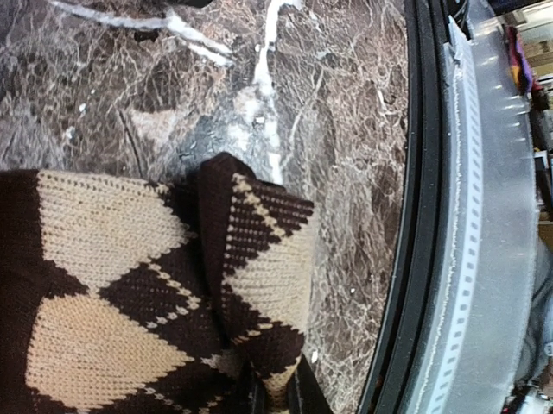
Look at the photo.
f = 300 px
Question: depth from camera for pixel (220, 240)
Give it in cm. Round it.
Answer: About 7 centimeters

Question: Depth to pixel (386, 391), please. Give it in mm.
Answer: About 140 millimeters

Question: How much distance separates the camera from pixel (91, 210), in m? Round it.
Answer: About 0.06 meters

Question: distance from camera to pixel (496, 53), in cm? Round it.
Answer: About 35 centimeters

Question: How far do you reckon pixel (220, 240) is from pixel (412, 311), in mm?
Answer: About 137 millimeters

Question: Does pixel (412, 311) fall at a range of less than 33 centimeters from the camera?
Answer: Yes

